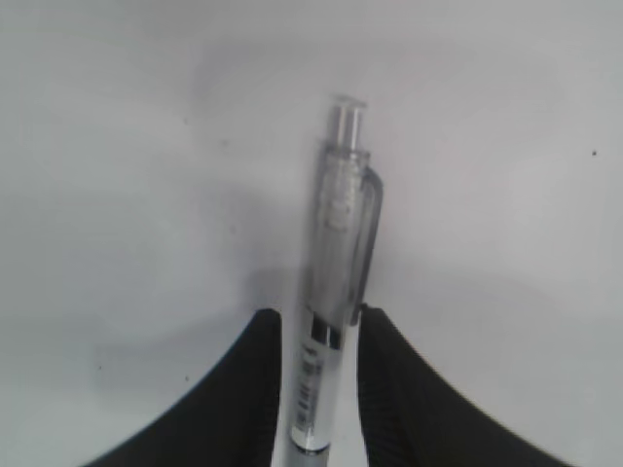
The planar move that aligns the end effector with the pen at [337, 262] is 0.4 cm to the right and 2.0 cm up.
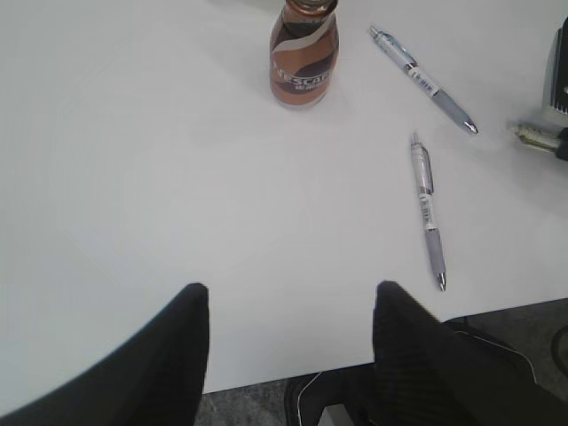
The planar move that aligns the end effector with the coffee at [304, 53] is 1.1 cm to the right and 5.6 cm up.
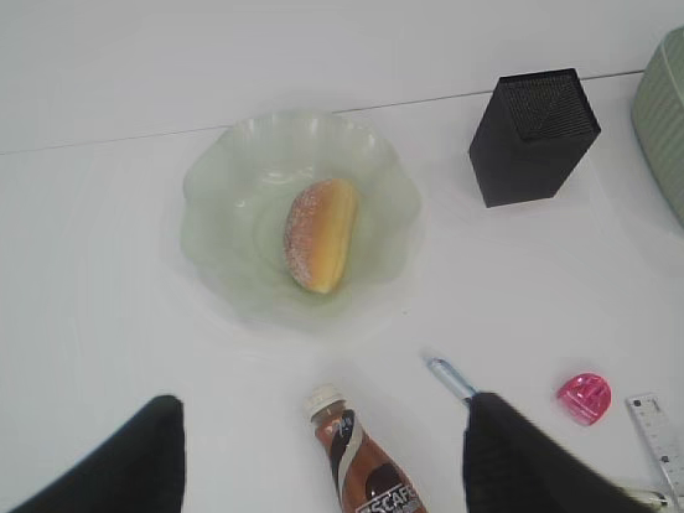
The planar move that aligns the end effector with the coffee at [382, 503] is 4.6 cm to the right and 24.6 cm down.
